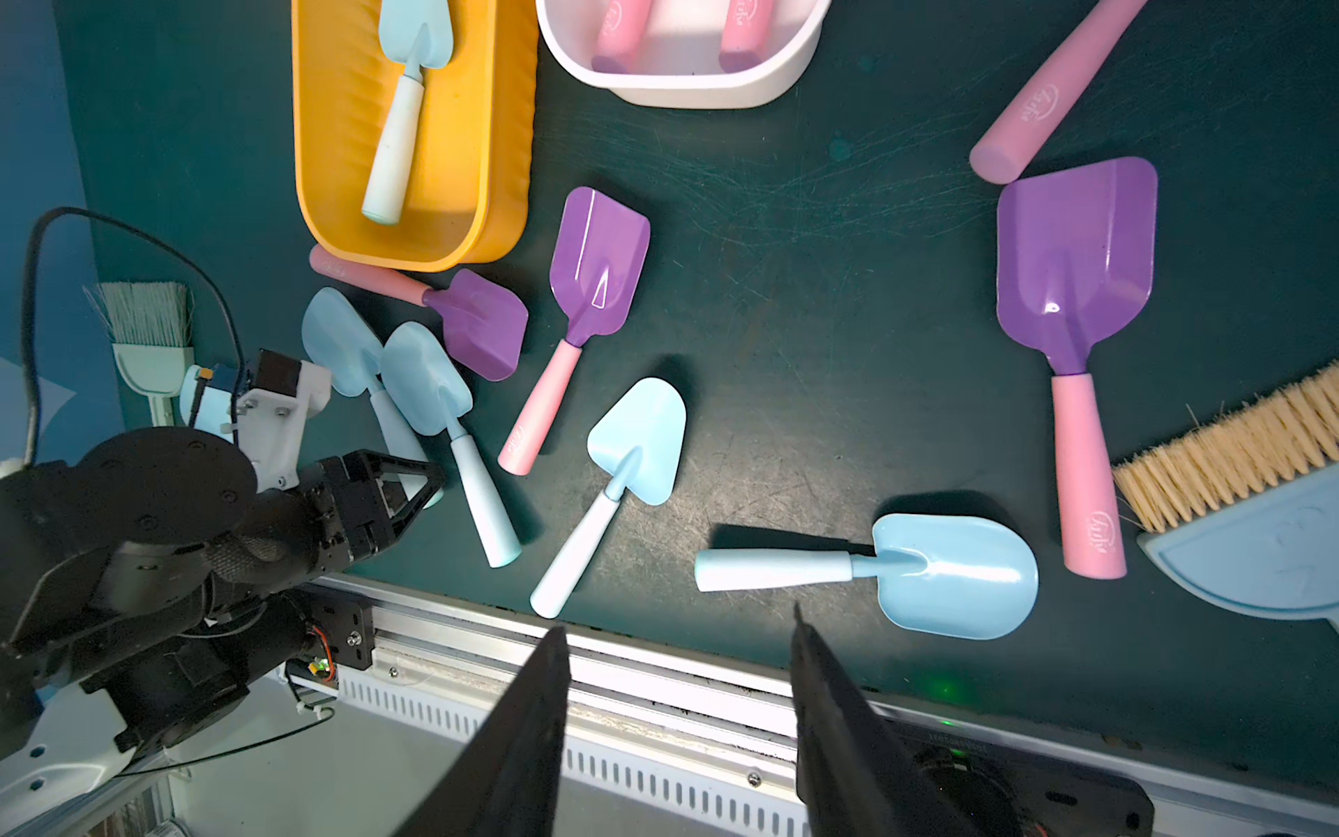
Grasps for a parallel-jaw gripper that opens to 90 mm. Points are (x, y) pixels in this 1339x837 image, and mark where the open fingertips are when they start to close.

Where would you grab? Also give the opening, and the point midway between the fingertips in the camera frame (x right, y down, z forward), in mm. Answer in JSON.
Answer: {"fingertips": [[589, 484], [633, 508]], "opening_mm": 39, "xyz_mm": [-44, 70, 359]}

